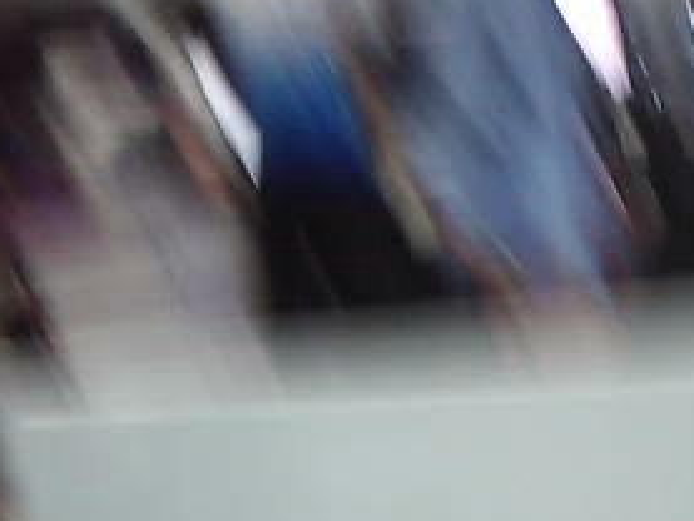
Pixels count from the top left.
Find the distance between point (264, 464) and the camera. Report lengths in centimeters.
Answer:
Around 72.8 centimetres
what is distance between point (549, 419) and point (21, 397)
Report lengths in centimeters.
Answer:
Around 34.1 centimetres
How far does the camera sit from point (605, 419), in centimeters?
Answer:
Around 66.7 centimetres
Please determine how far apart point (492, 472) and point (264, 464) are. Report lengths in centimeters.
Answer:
Around 14.7 centimetres
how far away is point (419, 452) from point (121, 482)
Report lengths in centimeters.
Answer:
Around 20.0 centimetres
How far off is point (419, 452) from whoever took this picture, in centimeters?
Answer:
Around 70.1 centimetres
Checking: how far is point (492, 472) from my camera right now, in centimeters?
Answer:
Around 69.4 centimetres
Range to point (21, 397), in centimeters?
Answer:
Around 76.0 centimetres
